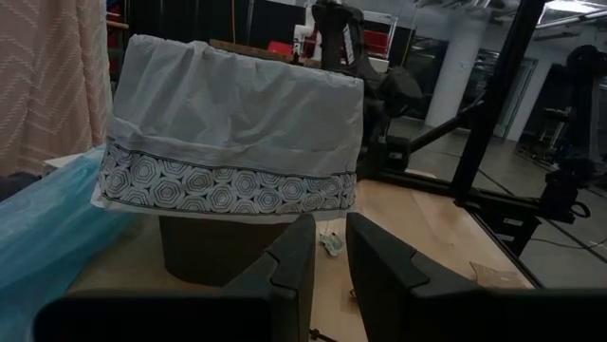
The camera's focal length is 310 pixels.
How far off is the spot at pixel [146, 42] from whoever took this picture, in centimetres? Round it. 22 centimeters.
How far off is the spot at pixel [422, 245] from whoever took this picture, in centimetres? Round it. 51 centimeters.
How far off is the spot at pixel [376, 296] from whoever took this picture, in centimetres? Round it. 8 centimeters.
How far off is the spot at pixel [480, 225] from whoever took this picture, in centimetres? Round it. 64 centimeters.
